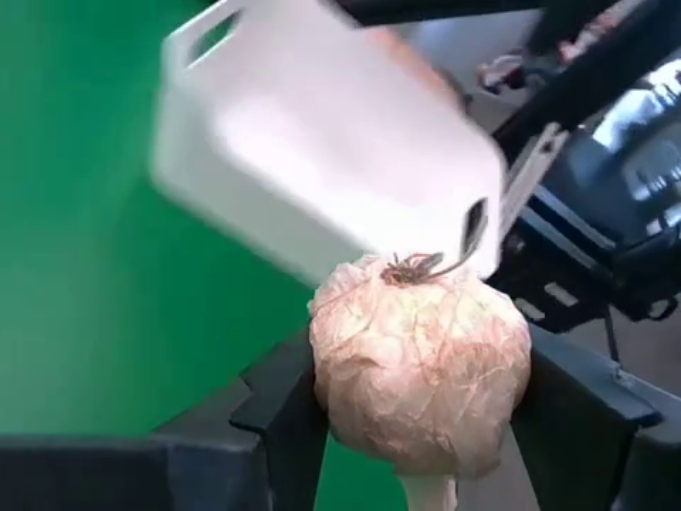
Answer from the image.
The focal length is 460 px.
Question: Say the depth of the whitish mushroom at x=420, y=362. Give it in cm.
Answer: 7.6

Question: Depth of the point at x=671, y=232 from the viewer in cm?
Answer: 48.5

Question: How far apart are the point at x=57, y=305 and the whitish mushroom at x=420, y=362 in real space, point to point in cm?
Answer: 19.3

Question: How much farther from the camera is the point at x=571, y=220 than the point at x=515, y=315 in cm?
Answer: 43.7

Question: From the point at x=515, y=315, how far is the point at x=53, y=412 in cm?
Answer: 18.8

